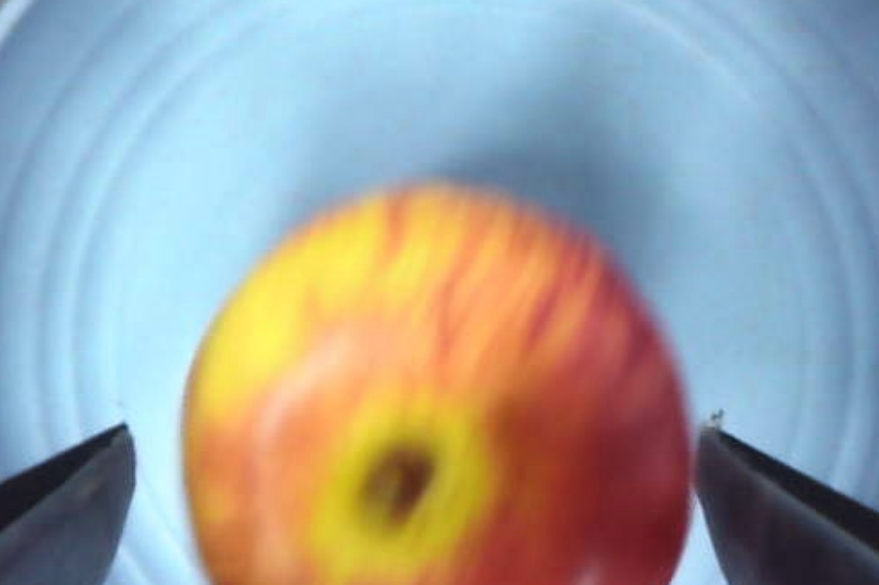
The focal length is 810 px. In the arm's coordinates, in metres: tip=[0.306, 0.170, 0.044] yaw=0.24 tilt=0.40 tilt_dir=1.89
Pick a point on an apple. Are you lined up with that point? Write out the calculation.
Apple: at (437, 441)
Spot straight below the gripper: (425, 447)
Gap right in the picture ≈ 0.002 m
Gap up in the picture ≈ 0.005 m
Picture right, in the arm's axes = (cos(yaw), sin(yaw)) = (cos(0.24), sin(0.24)) = (0.971, 0.238)
Picture up, in the arm's axes = (-sin(yaw), cos(yaw)) = (-0.238, 0.971)
Move = gap right · picture right + gap up · picture up = 0.002 · (0.971, 0.238) + 0.005 · (-0.238, 0.971) = (0.001, 0.005) m
Goal = tip + move = (0.306, 0.170) + (0.001, 0.005) = (0.307, 0.175) m
Distance to move = √(0.001² + 0.005²) = 0.005 m
Lined up (within 0.02 m)? 0.005 < 0.02, so yes
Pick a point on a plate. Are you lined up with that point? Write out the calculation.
Plate: at (430, 22)
Spot straight below the gripper: (425, 447)
Gap right in the picture ≈ -0.001 m
Gap up in the picture ≈ 0.080 m
Picture right, in the arm's axes = (cos(yaw), sin(yaw)) = (cos(0.24), sin(0.24)) = (0.971, 0.238)
Picture up, in the arm's axes = (-sin(yaw), cos(yaw)) = (-0.238, 0.971)
Move = gap right · picture right + gap up · picture up = -0.001 · (0.971, 0.238) + 0.080 · (-0.238, 0.971) = (-0.020, 0.077) m
Goal = tip + move = (0.306, 0.170) + (-0.020, 0.077) = (0.286, 0.247) m
Distance to move = √((-0.020)² + 0.077²) = 0.080 m
Lined up (within 0.02 m)? 0.080 ≥ 0.02, so no
